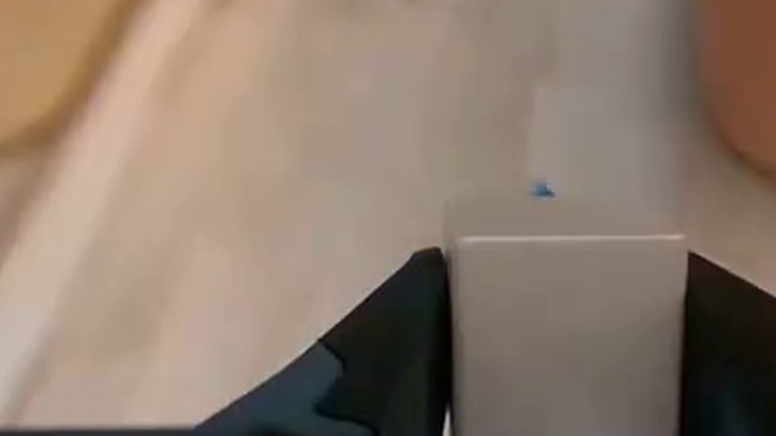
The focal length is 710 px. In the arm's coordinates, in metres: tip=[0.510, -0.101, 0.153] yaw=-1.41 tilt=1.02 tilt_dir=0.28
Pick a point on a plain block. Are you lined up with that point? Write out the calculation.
Plain block: at (567, 368)
Where the gripper would land if it went straight down: (549, 279)
Offset right in the picture ≈ 0.002 m
Offset up in the picture ≈ -0.019 m
Picture right, in the arm's axes = (cos(yaw), sin(yaw)) = (cos(-1.41), sin(-1.41)) = (0.160, -0.987)
Picture up, in the arm's axes = (-sin(yaw), cos(yaw)) = (0.987, 0.160)
Move = offset right · picture right + offset up · picture up = 0.002 · (0.160, -0.987) + (-0.019) · (0.987, 0.160) = (-0.018, -0.005) m
Target = tip + move = (0.510, -0.101) + (-0.018, -0.005) = (0.492, -0.106) m
Length of the move = √((-0.018)² + (-0.005)²) = 0.019 m
Lined up (within 0.02 m)? 0.019 < 0.02, so yes
